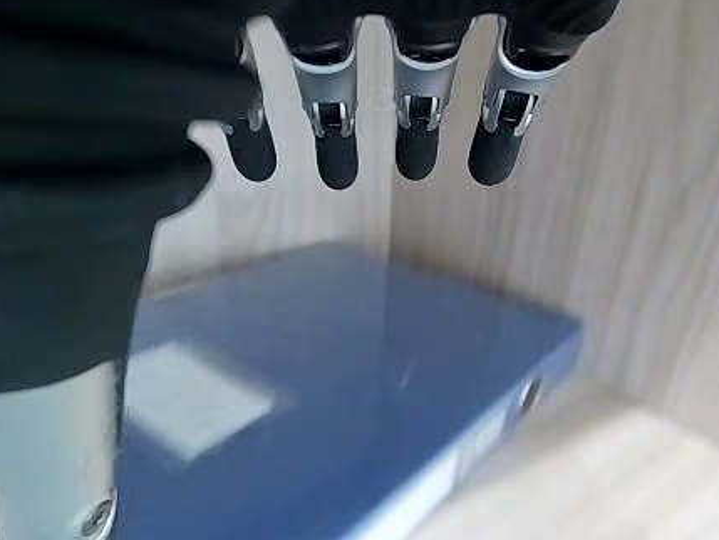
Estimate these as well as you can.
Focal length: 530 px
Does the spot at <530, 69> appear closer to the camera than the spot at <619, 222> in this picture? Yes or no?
Yes.
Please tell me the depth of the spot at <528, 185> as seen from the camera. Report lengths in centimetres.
Roughly 36.7 cm.
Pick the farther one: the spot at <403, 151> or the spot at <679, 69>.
Farther: the spot at <679, 69>
